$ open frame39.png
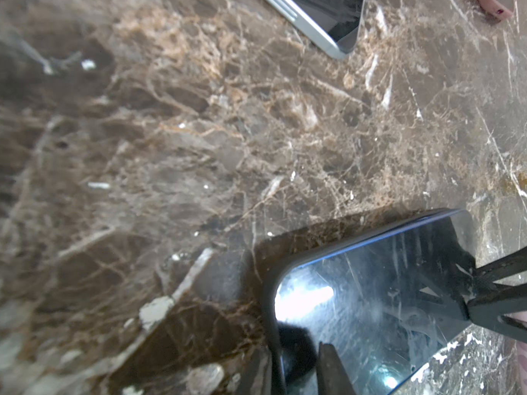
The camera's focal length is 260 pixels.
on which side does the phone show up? right
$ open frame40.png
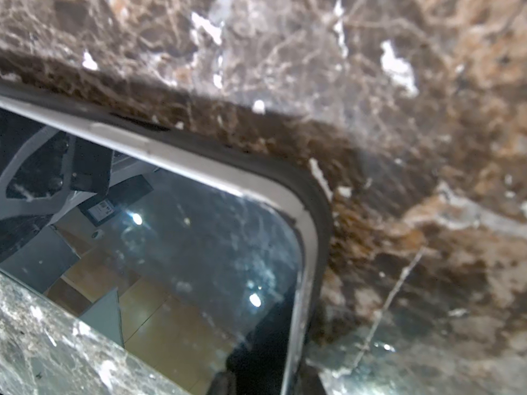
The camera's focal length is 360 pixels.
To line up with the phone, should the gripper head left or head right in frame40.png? left
